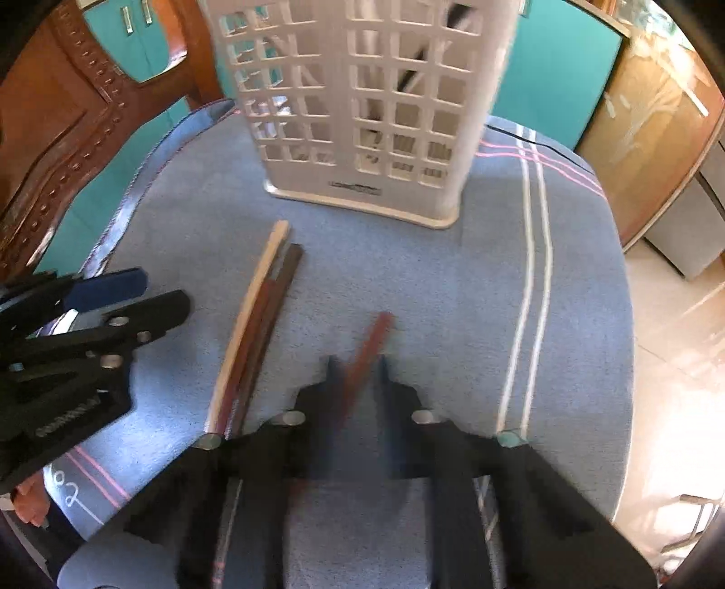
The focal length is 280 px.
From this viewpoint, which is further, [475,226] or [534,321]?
[475,226]

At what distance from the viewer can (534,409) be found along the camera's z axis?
0.367 feet

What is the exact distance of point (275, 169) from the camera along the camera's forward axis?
6.45 inches

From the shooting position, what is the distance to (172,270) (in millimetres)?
152

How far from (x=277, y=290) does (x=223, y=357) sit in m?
0.046

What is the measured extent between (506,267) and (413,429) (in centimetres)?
11.3

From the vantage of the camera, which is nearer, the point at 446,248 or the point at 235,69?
the point at 235,69

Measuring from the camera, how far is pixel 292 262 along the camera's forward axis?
0.501 feet

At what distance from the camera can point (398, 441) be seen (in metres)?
0.077

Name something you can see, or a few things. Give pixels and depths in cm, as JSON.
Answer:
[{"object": "single reddish-brown chopstick", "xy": [369, 347], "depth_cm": 13.3}]

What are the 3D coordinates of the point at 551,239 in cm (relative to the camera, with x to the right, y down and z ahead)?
(12.7, -3.6, 15.1)

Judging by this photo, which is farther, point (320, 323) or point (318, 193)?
point (318, 193)

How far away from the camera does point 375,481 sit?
0.102 metres

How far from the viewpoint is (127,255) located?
15.1 centimetres

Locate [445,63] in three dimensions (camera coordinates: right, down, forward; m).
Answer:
(0.034, -0.092, 0.079)

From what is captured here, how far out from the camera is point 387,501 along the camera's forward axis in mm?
97

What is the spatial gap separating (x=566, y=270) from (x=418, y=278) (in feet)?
0.328

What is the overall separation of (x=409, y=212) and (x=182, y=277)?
0.149 m
